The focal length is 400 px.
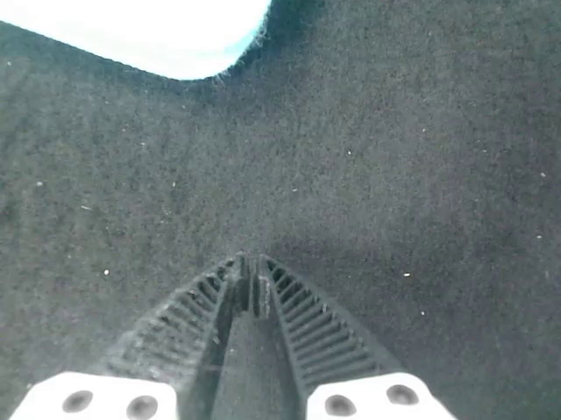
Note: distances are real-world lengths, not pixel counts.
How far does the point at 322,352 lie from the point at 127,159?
95 millimetres

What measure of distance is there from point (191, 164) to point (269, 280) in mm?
53

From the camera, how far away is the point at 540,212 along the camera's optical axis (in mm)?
140

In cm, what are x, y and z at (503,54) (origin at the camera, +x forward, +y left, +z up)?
(14.4, -8.2, 5.4)

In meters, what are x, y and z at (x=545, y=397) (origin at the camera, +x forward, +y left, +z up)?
(0.137, -0.094, -0.067)

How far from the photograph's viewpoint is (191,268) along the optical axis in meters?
0.139

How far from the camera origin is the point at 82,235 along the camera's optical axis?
0.140 meters

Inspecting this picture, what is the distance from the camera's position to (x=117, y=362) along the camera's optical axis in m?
0.082

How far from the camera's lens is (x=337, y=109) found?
0.142 meters

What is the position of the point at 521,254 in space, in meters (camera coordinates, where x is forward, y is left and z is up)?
(0.140, -0.086, -0.017)

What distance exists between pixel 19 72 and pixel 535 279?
197mm

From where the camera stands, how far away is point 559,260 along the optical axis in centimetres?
13.9

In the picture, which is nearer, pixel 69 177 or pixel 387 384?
pixel 387 384

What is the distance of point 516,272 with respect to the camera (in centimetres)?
13.9

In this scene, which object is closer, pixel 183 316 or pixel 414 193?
pixel 183 316

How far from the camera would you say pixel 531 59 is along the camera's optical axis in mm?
144

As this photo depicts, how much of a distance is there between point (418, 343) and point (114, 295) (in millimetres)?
107

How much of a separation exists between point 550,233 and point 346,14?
4.17 inches

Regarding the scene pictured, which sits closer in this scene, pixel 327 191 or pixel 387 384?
pixel 387 384

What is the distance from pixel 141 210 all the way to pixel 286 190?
0.051 metres

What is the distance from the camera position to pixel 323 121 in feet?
0.466
